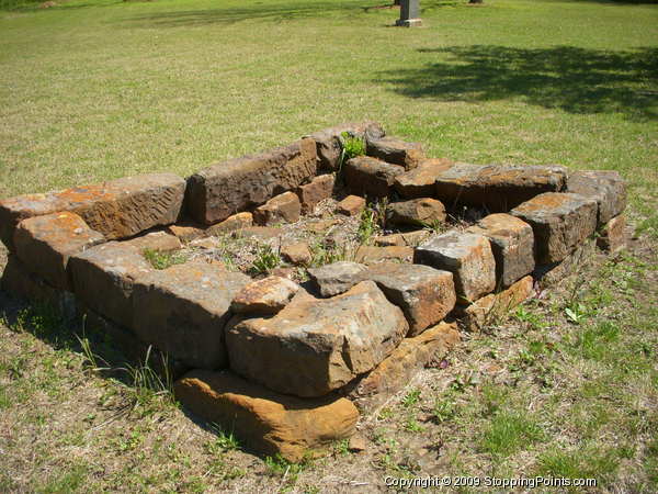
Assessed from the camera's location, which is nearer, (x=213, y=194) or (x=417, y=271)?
(x=417, y=271)

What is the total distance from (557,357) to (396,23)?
18.9 metres

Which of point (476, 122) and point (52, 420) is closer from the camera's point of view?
point (52, 420)

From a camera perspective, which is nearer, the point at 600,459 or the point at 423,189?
the point at 600,459

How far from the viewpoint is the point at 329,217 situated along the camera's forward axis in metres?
6.28

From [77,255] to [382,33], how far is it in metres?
17.0

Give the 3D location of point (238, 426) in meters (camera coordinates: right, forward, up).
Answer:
(-0.50, 3.37, -0.99)

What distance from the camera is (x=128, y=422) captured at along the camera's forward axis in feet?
11.7

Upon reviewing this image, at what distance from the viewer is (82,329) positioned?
4.41 meters

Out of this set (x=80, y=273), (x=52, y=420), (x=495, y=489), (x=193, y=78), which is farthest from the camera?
(x=193, y=78)

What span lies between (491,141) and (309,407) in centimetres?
663

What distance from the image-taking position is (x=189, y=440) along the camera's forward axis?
3.38 meters

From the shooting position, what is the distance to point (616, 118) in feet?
33.3

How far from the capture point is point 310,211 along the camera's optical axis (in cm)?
646

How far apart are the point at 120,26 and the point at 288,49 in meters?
10.3

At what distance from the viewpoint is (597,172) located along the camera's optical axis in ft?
18.0

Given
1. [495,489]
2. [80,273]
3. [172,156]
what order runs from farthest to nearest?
[172,156] → [80,273] → [495,489]

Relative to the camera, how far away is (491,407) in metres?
3.51

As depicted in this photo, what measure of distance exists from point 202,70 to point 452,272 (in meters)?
12.4

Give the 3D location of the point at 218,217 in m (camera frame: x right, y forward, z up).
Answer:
(-1.04, 5.75, 0.27)

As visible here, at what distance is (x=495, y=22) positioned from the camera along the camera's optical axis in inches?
853

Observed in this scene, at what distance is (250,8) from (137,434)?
2664 cm

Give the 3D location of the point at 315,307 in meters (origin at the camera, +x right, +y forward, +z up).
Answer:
(-0.08, 3.50, -0.35)
